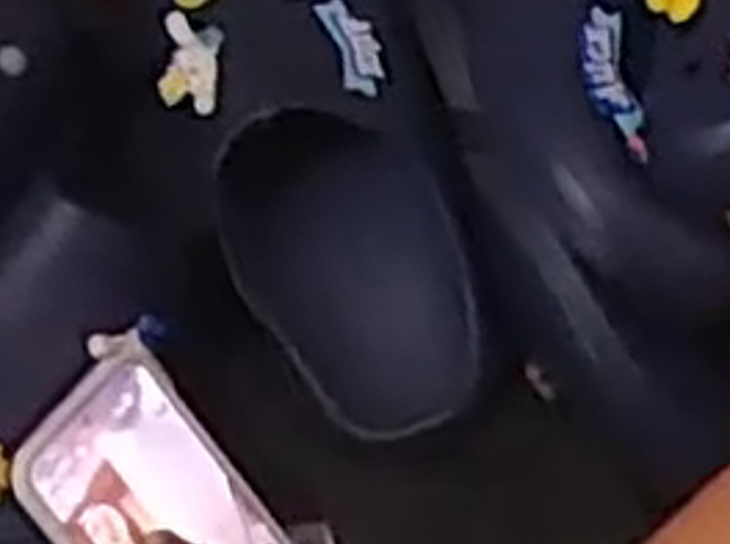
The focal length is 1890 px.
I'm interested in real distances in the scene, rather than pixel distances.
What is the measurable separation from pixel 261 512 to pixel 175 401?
70 millimetres

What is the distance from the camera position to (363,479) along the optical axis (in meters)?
0.895

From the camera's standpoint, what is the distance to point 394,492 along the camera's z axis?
2.956 feet

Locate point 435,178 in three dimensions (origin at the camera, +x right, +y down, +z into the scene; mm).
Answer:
(32, -43, 869)

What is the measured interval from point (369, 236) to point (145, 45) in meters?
0.147

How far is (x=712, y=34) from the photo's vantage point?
79.9 centimetres

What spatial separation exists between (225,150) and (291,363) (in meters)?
0.103

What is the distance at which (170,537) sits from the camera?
0.819 m

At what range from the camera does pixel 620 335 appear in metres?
0.889

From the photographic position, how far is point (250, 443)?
87.5 centimetres

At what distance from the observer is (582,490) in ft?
3.007

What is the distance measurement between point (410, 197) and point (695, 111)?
5.59 inches

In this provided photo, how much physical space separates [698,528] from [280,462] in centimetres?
45.9

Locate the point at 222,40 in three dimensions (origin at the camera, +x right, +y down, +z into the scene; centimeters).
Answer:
(-6.7, -10.9, 88.2)

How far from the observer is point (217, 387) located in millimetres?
856

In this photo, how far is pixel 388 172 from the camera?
33.83 inches

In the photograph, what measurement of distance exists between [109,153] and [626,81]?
24.1 centimetres

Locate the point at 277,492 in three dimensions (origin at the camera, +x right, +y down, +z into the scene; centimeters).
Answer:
(-4.1, 10.4, 89.4)
